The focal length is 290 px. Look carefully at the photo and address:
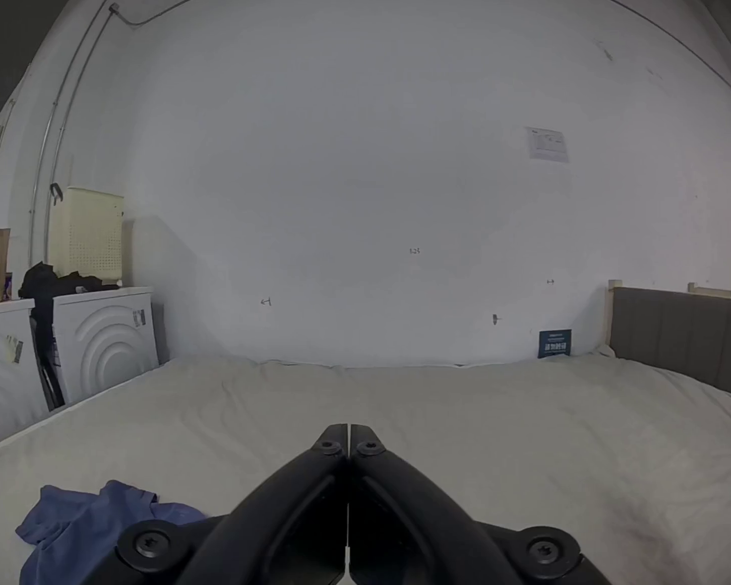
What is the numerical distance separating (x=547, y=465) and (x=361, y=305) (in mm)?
888

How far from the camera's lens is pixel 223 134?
118.7cm

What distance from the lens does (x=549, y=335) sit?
1.109 meters

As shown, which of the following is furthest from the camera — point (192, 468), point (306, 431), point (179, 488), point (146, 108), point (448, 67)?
point (146, 108)

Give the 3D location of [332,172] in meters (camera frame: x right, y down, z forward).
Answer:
(-0.135, -0.513, 1.155)

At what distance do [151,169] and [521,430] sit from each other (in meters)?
1.995

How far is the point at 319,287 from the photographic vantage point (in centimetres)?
118.7

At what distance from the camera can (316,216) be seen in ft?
3.847

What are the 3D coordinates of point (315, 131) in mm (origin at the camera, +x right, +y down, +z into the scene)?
(-215, -722, 1149)

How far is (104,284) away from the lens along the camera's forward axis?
3.336ft

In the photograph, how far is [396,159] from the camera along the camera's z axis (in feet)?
3.704

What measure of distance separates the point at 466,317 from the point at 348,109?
105.0cm

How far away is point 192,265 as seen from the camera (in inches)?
48.84

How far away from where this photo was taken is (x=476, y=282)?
113.1cm

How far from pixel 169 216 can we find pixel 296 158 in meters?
0.746

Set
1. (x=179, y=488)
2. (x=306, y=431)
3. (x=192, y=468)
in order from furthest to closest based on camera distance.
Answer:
(x=306, y=431)
(x=192, y=468)
(x=179, y=488)

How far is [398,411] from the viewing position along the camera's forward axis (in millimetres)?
706

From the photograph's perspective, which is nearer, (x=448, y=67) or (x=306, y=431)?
(x=306, y=431)

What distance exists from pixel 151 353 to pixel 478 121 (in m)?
1.867

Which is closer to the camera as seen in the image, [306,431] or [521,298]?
[306,431]

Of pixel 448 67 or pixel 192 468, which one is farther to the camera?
pixel 448 67

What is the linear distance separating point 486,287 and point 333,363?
71.9 centimetres

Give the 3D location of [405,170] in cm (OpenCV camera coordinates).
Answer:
(17.0, -50.9, 112.9)
